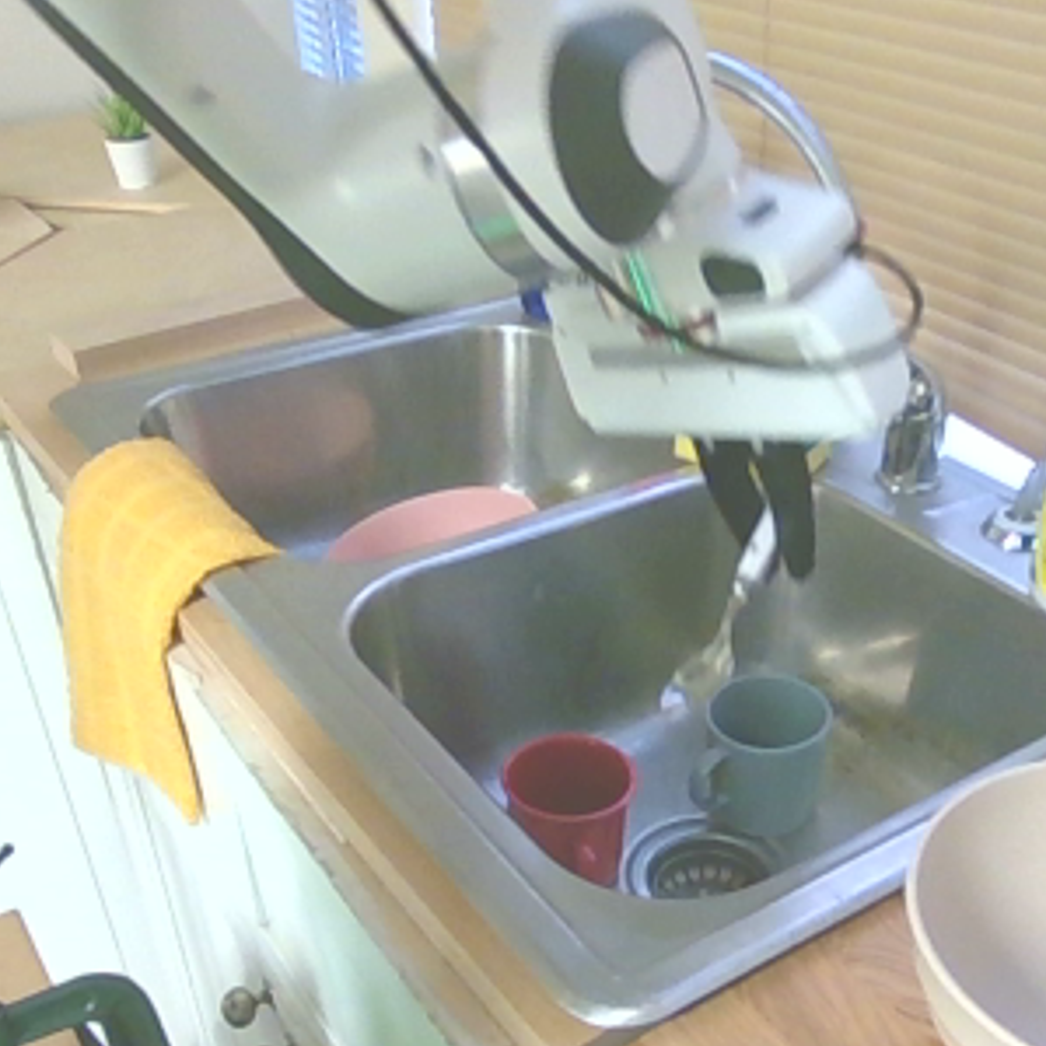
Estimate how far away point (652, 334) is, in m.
0.673
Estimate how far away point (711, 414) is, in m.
0.704
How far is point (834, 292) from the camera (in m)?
0.618
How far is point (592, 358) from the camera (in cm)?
73.6
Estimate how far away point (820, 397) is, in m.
0.650
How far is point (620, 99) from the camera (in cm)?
51.2
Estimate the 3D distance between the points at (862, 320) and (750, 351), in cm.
6.1
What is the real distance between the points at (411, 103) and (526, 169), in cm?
6.1
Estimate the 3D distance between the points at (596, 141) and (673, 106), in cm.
4.9
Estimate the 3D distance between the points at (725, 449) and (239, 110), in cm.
30.8
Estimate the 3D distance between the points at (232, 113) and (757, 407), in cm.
28.3
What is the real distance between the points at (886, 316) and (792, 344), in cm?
4.5
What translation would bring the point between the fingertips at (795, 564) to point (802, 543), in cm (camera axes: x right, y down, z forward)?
0.1, -0.9, -2.1
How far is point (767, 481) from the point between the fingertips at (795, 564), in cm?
6.6
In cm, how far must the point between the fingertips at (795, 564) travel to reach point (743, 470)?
6.9
